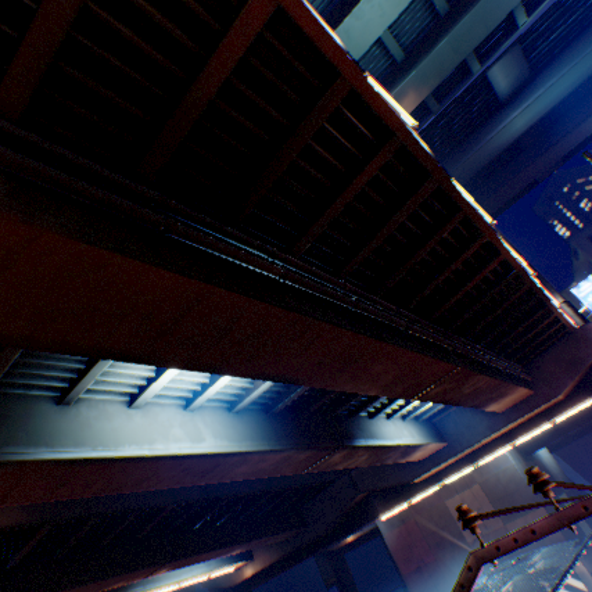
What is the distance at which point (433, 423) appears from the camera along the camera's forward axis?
1018 inches

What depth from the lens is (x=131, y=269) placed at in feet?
18.6

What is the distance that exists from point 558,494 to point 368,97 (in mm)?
39674

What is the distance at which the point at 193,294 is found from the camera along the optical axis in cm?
657

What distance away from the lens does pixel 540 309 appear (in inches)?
733

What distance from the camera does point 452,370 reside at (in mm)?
14998

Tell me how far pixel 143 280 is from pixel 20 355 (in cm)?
425

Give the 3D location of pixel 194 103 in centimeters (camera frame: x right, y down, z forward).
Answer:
(-133, -252, 579)

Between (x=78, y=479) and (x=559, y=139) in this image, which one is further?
(x=559, y=139)

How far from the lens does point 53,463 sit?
8864 millimetres

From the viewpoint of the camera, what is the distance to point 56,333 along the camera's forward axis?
6.02 metres

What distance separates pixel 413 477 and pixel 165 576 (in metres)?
15.8

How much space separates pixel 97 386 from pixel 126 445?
5.04 feet

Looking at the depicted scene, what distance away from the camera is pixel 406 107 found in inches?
1009

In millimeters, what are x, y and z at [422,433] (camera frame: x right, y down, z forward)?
(6650, 7289, 23659)

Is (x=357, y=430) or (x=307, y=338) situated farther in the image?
(x=357, y=430)

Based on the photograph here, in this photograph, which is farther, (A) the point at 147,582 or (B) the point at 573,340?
(A) the point at 147,582

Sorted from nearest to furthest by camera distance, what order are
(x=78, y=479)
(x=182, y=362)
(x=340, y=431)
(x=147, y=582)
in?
(x=182, y=362)
(x=78, y=479)
(x=340, y=431)
(x=147, y=582)

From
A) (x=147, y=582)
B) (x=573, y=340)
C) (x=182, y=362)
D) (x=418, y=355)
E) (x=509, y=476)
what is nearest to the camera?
(x=182, y=362)

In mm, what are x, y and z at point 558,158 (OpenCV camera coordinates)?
(22058, -11543, 38201)

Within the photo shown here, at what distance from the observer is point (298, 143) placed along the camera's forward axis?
701cm

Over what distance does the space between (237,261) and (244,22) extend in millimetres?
3282

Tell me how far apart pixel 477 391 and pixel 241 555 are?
2177 centimetres
